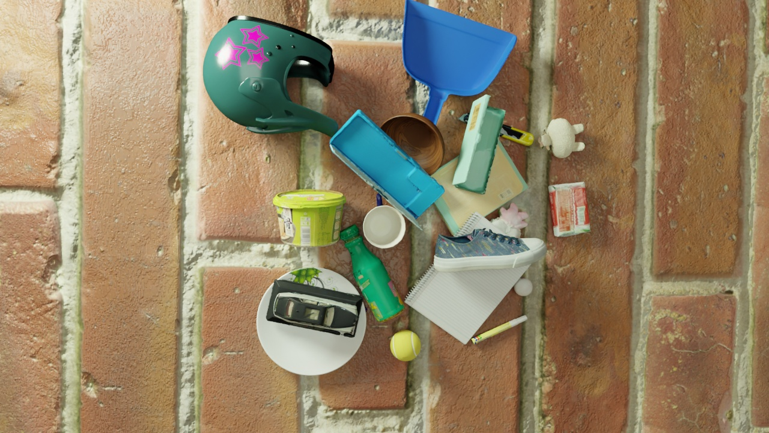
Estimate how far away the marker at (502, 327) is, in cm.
122.0
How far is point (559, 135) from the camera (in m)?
1.178
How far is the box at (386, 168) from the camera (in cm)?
108.2
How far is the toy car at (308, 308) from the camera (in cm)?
112.4
